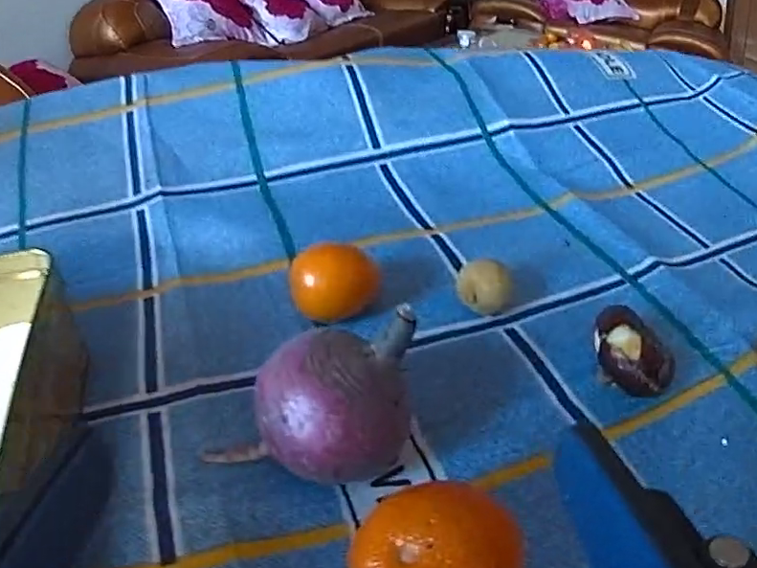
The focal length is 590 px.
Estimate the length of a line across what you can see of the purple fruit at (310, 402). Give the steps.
Actual size ≈ 4.7 cm
Edge pixels: (306, 478), (314, 329)
Apparent size = √((314 − 306)² + (478 − 329)²) = 149 px
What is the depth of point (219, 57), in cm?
206.4
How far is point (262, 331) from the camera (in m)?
0.256
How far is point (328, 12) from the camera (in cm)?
269.5
